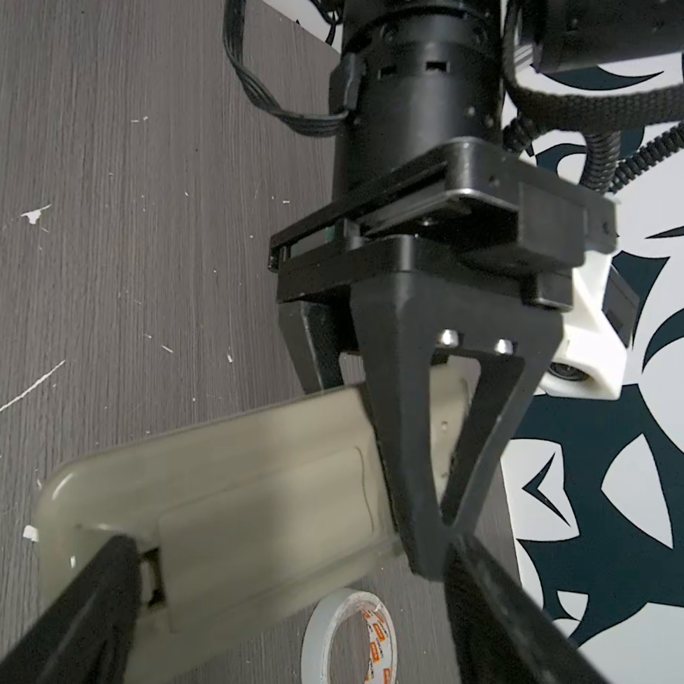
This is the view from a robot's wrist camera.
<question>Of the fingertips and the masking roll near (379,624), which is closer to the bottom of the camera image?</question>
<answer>The masking roll near (379,624) is closer to the bottom edge than the fingertips.</answer>
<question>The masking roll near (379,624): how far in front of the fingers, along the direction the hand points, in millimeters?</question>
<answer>185 mm more.</answer>
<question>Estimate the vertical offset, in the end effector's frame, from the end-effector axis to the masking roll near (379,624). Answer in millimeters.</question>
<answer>It's 347 mm down in the gripper's frame.</answer>
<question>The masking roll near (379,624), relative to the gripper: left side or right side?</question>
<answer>From what I can see, right.</answer>
